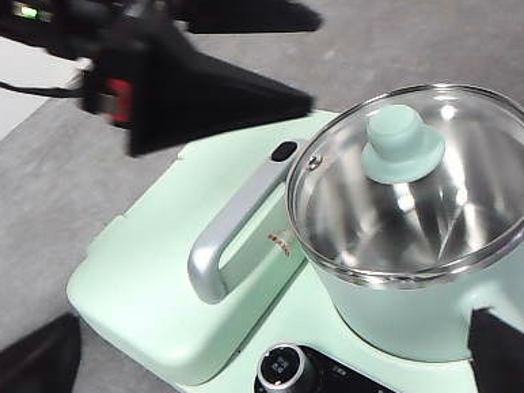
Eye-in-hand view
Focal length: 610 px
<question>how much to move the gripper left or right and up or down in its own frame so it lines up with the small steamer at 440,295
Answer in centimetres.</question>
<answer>Move 8.7 centimetres to the right and 10.0 centimetres down.</answer>
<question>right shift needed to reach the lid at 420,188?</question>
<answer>Yes</answer>
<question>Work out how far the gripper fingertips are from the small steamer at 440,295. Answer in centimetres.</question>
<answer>Around 22.1 centimetres to the small steamer at 440,295.</answer>
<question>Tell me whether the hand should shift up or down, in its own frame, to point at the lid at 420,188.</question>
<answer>In the gripper's own frame, pointing straight at the lid at 420,188 requires the gripper to move down.</answer>
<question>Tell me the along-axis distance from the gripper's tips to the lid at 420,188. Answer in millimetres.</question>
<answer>Close to 219 millimetres.</answer>
